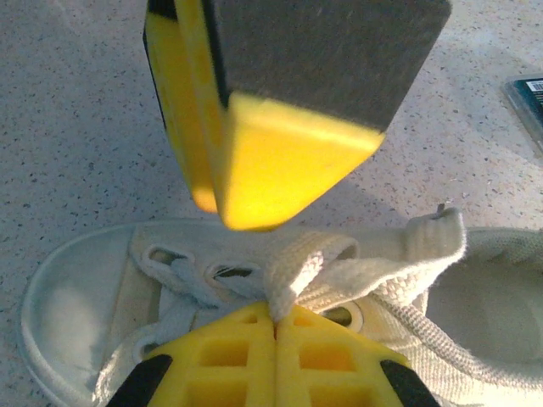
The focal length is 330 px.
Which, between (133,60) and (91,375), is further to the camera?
(133,60)

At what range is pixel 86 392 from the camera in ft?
0.388

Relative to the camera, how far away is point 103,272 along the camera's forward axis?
0.445 feet

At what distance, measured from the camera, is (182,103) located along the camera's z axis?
0.327 ft

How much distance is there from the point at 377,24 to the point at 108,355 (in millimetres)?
136

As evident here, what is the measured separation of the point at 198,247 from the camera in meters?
0.139

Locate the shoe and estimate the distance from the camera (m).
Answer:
(76, 297), 0.130 m

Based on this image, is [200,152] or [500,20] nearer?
[200,152]

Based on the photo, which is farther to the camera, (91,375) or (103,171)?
(103,171)

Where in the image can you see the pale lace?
(306, 263)

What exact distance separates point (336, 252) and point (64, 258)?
0.388 ft

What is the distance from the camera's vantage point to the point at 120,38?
0.312 metres

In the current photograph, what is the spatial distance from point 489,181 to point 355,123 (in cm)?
19.3

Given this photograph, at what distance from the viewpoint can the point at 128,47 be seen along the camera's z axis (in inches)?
11.96

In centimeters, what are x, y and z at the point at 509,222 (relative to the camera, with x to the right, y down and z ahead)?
(14.4, 1.2, 19.8)

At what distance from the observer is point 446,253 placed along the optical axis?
0.286 feet

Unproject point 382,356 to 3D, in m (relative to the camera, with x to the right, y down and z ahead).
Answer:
(0.022, 0.030, 0.064)

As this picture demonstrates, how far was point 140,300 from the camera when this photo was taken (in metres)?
0.131

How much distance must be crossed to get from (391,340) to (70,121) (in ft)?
0.888
